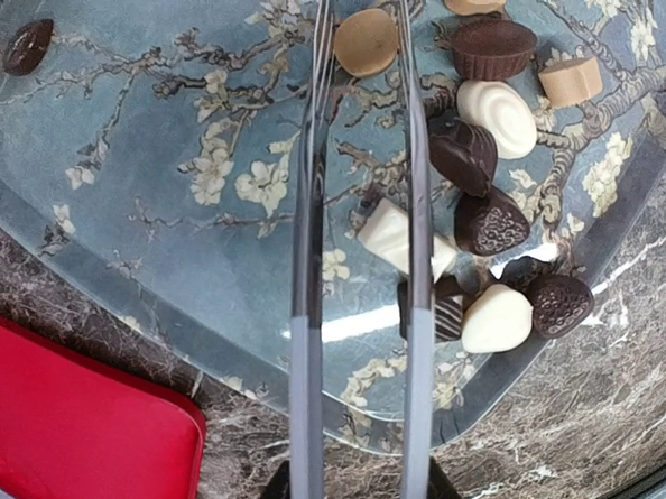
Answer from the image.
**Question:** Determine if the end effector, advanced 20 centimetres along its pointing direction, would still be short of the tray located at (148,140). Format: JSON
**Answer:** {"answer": false}

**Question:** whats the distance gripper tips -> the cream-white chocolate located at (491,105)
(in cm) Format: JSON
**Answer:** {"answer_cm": 13.2}

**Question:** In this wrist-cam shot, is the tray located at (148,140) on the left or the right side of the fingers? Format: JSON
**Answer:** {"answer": "left"}

